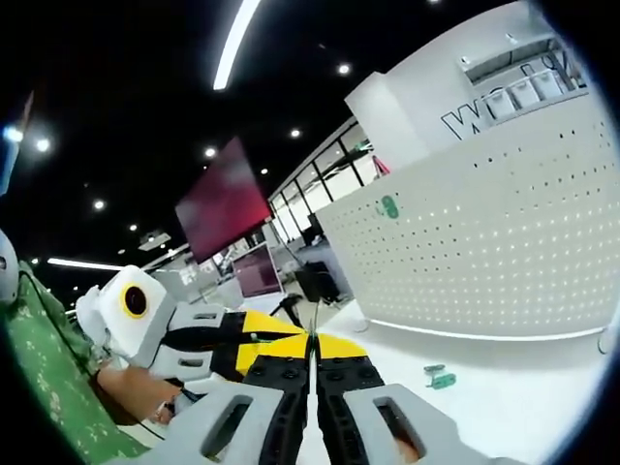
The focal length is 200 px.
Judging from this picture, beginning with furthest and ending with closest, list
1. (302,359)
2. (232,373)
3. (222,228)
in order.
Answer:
(222,228)
(232,373)
(302,359)

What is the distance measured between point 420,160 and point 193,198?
96.2 centimetres

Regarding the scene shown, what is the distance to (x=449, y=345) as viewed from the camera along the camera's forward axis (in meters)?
0.323

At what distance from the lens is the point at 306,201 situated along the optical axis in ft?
18.067

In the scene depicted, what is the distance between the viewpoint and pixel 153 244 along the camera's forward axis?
423.1 cm

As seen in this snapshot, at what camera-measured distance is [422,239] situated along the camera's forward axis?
0.331m

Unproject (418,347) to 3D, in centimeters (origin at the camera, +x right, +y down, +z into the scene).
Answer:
(23.9, 24.5, 37.6)

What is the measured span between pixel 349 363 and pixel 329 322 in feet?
2.215

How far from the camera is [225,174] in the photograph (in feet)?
2.384

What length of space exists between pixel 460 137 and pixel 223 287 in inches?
182.63

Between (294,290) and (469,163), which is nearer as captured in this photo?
(469,163)

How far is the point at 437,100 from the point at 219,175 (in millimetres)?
2590

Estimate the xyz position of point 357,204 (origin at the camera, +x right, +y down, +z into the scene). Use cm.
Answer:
(9.5, -7.4, 42.3)

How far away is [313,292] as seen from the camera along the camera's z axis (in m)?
2.806

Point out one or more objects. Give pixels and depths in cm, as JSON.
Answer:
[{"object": "upright white pegboard", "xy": [483, 252], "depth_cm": 23.8}]

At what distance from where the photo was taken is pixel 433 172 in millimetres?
262

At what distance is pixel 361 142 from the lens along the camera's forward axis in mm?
3510

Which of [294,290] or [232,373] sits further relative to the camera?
[294,290]
